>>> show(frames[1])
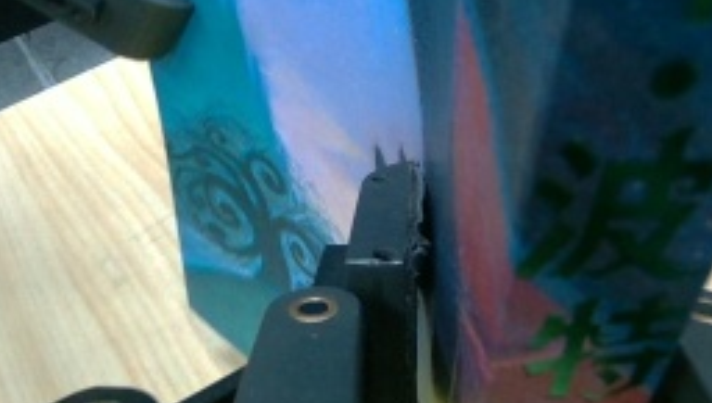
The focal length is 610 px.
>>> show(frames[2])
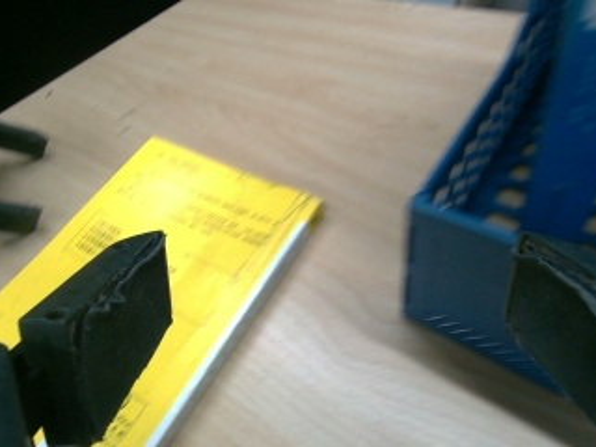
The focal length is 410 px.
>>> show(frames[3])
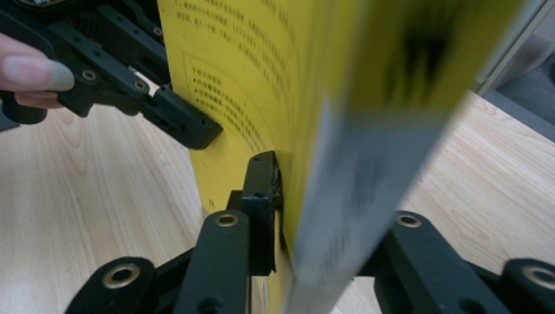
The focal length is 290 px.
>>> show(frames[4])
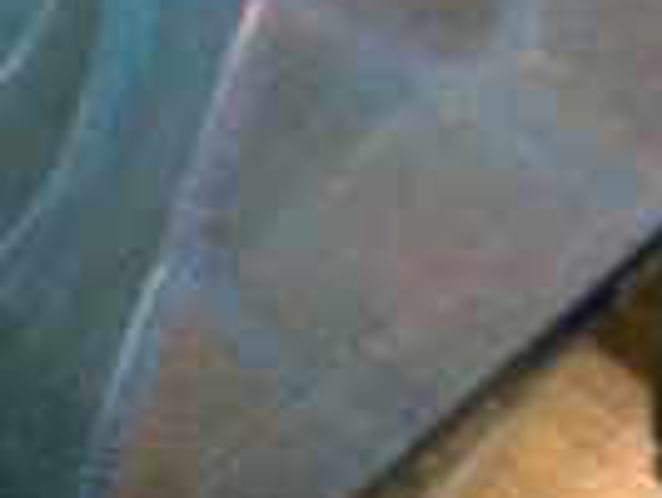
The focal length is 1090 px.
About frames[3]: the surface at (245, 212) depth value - 3.0 inches.
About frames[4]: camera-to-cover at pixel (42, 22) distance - 4.0 inches.
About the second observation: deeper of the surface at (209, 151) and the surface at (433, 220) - The surface at (209, 151).
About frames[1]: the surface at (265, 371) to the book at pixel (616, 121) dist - 1.7 inches.
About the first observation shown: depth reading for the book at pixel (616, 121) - 1.5 inches.
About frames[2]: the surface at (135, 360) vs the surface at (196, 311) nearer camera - The surface at (135, 360).
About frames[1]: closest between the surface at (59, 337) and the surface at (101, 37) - The surface at (101, 37).
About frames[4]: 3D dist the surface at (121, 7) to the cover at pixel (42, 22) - 0.4 inches.
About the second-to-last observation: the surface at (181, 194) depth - 10.4 inches.
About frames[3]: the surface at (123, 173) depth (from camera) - 10.9 inches.
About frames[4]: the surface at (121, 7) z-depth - 3.8 inches.
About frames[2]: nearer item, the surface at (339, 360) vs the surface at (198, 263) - The surface at (339, 360).
